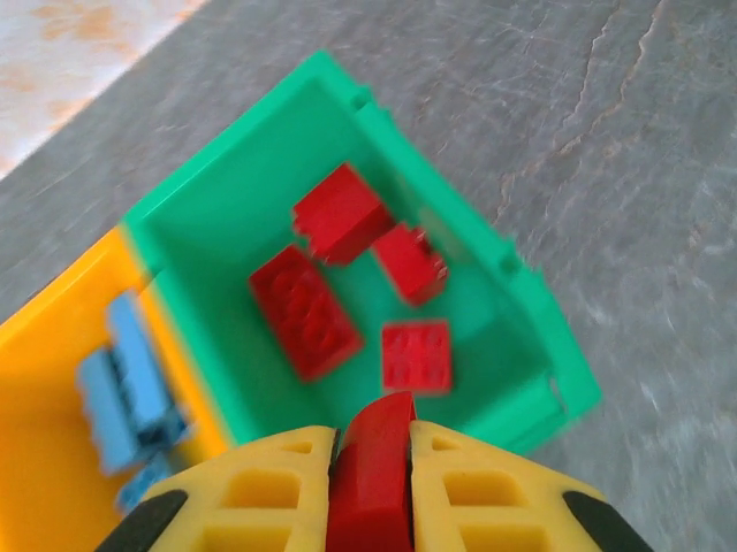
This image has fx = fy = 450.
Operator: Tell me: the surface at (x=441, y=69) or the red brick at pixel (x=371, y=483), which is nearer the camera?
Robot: red brick at pixel (x=371, y=483)
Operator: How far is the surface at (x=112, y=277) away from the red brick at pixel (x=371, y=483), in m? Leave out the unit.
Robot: 0.20
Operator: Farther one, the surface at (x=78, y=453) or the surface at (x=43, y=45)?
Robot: surface at (x=43, y=45)
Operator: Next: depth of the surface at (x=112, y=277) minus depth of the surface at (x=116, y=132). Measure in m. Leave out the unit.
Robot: -0.11
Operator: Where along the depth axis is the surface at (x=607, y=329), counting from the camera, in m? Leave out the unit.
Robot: 0.21
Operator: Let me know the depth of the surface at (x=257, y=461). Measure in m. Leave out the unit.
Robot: 0.07
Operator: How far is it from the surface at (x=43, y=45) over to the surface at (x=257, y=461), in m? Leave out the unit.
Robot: 0.38
